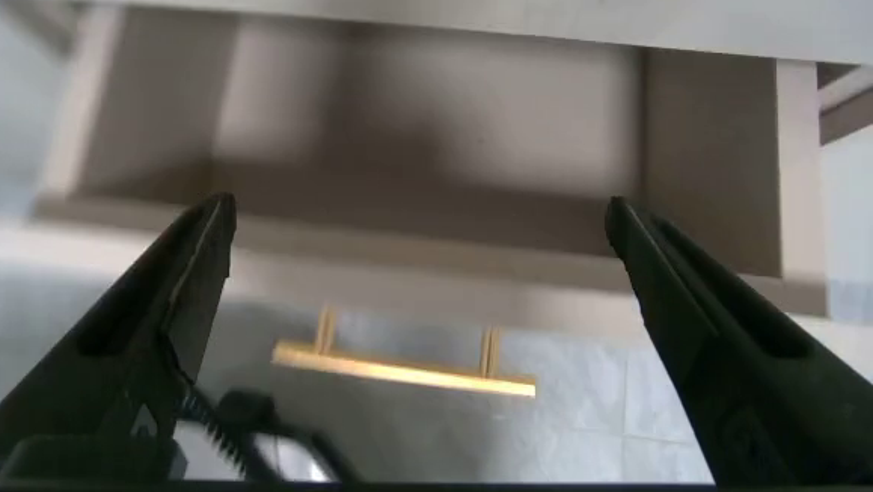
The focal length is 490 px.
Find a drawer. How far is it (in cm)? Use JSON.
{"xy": [418, 148], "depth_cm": 38.0}
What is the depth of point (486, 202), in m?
0.37
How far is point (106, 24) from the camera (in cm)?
24.3
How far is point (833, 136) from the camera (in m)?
0.25
